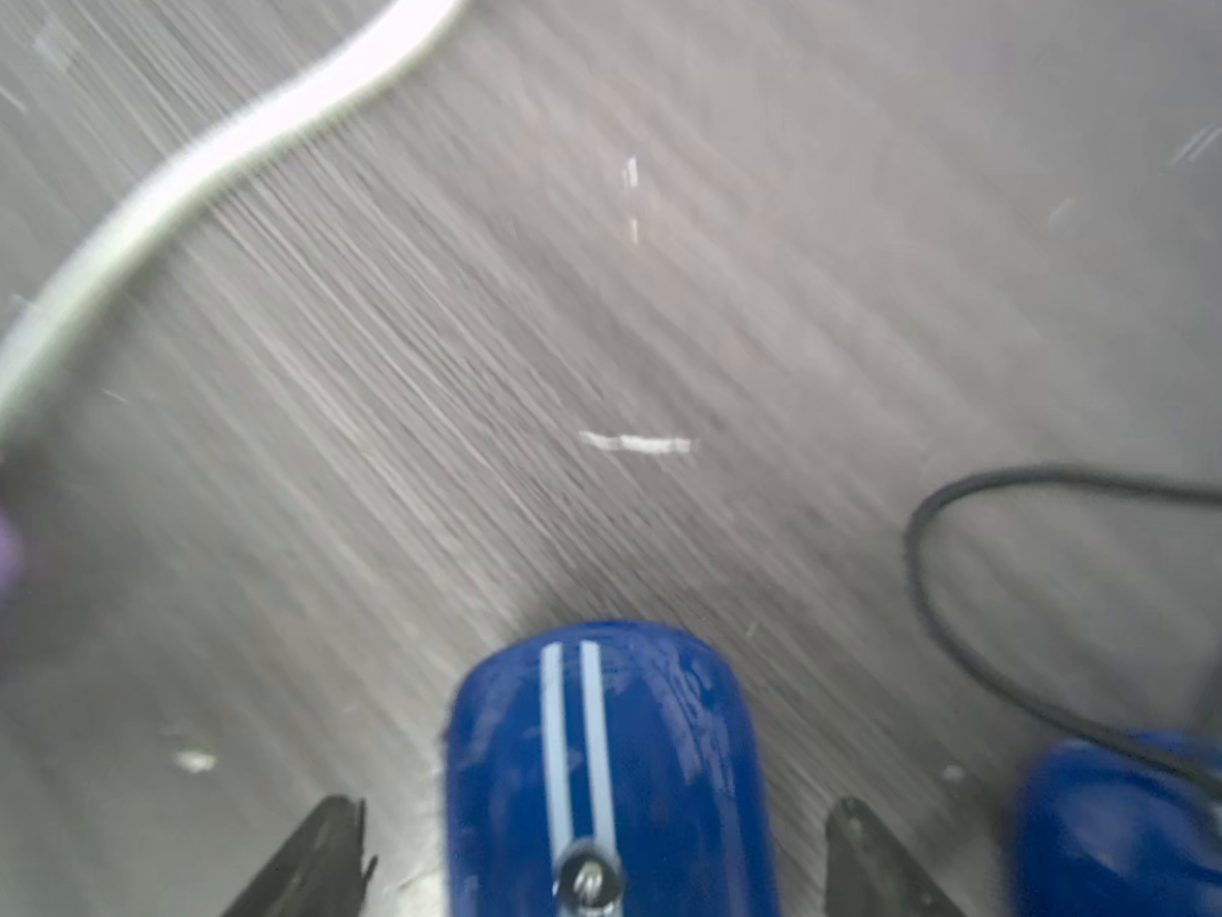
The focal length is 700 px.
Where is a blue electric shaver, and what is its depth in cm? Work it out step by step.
Location: (612, 754)
Endpoints: (445, 843), (771, 833)
Size in pixels = √((771 - 445)² + (843 - 833)²) = 326 px
Actual size ≈ 5.3 cm
Depth = focal length × actual size / size in pixels = 700 × 5.3 / 326 = 11.4 cm
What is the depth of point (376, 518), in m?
0.157
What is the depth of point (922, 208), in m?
0.149
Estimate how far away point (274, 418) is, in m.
0.165
